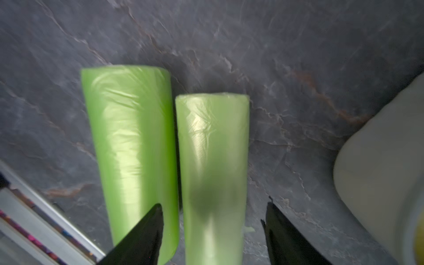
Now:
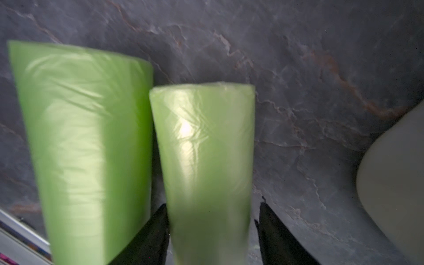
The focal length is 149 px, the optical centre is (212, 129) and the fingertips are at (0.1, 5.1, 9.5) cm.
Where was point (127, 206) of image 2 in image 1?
[158, 182]
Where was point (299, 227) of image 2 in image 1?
[289, 216]
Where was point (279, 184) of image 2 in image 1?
[270, 176]
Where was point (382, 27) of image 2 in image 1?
[346, 54]
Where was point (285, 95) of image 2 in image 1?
[274, 104]
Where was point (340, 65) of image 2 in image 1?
[316, 82]
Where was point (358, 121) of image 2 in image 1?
[333, 125]
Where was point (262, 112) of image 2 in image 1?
[256, 116]
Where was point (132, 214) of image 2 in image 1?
[162, 189]
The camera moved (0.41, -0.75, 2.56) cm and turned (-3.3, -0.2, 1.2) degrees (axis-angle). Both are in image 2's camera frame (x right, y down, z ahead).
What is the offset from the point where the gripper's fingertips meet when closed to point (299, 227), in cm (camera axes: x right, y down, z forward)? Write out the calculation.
In image 1: (289, 216)
Lens distortion: small
Corrected for the turn = (289, 216) rotated by (3.3, 0.2, -1.2) degrees = (289, 203)
Shift in y = 203 − 227 = -24 px
Pixels from centre = 203 − 129 = 74 px
Depth = (focal length × move down − pixels from centre × move ahead) ÷ shift = (149 × (-0.75) − 74 × 2.56) ÷ (-24) = (-111.75 − 189.44) ÷ (-24) = -301.19 ÷ (-24) = 12.5 cm
Right of the camera ≈ 7.3 cm
Down from the camera ≈ 7.7 cm
From the fingertips = (right, down, depth) − fingertips = (7.3, 7.7, 12.5) − (0.1, 5.1, 9.5) = (7.2, 2.6, 3.0) cm
Between the fingers? no
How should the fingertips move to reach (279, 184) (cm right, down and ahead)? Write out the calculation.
In image 1: (270, 176)
Lens distortion: small
Corrected for the turn = (270, 176) rotated by (3.3, 0.2, -1.2) degrees = (271, 166)
Shift in y = 166 − 184 = -18 px
Pixels from centre = 166 − 129 = 37 px
Depth = (focal length × move down − pixels from centre × move ahead) ÷ shift = (149 × (-0.75) − 37 × 2.56) ÷ (-18) = (-111.75 − 94.72) ÷ (-18) = -206.47 ÷ (-18) = 11.5 cm
Right of the camera ≈ 5.2 cm
Down from the camera ≈ 3.9 cm
From the fingertips = (right, down, depth) − fingertips = (5.2, 3.9, 11.5) − (0.1, 5.1, 9.5) = (5.1, -1.2, 2.0) cm
Between the fingers? no
